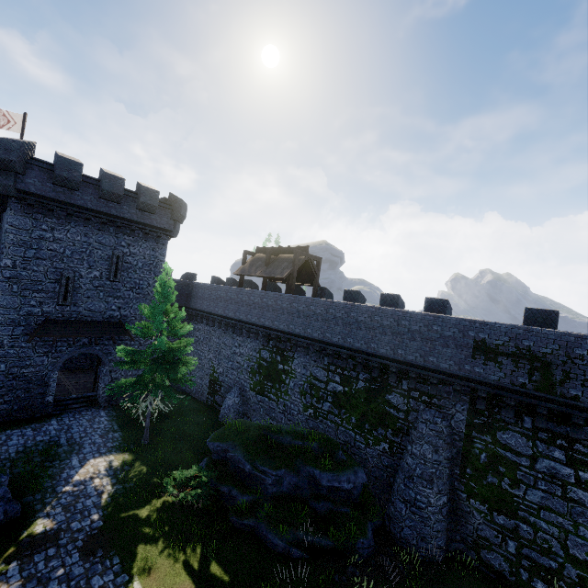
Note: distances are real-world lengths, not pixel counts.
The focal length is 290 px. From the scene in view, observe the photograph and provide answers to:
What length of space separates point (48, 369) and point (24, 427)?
369 cm

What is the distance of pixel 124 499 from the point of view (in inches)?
511

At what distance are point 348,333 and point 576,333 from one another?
377 inches

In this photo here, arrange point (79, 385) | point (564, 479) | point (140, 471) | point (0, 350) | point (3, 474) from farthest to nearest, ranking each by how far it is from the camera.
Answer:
point (79, 385), point (0, 350), point (140, 471), point (3, 474), point (564, 479)

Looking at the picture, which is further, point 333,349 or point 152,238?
point 152,238

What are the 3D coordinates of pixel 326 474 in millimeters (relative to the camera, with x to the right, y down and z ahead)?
(1447, 8012, 13047)

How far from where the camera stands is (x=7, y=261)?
1798cm

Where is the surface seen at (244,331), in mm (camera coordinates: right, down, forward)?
(-3994, 3024, 23891)

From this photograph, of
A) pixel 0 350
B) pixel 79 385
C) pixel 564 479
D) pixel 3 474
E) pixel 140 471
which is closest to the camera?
pixel 564 479

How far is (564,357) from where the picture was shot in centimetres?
1095

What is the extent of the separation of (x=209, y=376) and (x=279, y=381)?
8693 mm

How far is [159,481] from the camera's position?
44.0 ft

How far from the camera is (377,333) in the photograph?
52.2 feet

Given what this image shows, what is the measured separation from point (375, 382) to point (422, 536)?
21.7 ft

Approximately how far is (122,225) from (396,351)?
2135cm

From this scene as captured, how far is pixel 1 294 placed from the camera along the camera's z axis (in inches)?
706

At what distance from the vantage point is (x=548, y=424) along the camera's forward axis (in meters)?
11.4

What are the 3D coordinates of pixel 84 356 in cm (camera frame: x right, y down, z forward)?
(-2014, 604, 2820)

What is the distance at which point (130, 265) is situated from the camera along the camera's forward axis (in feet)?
75.8

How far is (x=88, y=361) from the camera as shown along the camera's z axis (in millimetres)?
28531

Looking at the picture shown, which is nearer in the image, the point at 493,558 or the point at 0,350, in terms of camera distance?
the point at 493,558

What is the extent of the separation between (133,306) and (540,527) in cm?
2667

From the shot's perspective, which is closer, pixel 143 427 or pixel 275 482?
pixel 275 482
